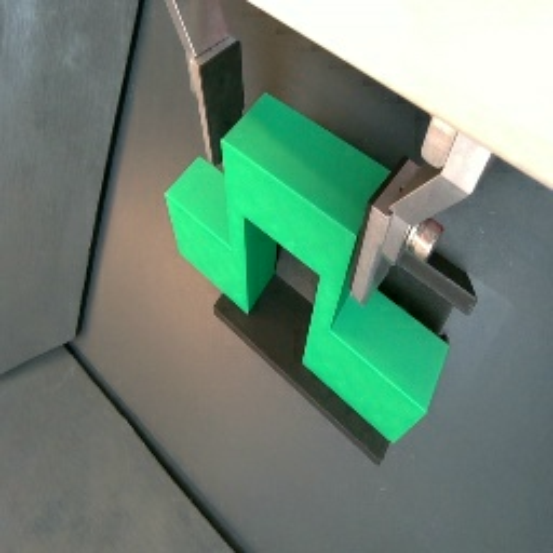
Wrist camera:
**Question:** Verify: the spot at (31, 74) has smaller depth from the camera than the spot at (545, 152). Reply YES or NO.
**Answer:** NO.

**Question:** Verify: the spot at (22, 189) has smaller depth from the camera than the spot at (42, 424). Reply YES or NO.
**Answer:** YES.

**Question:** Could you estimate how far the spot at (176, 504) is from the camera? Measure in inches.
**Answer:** 11.4 in.

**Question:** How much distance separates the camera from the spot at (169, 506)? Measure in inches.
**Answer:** 11.4 in.

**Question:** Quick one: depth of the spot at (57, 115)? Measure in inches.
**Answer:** 10.3 in.

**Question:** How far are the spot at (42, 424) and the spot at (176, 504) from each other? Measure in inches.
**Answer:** 5.7 in.

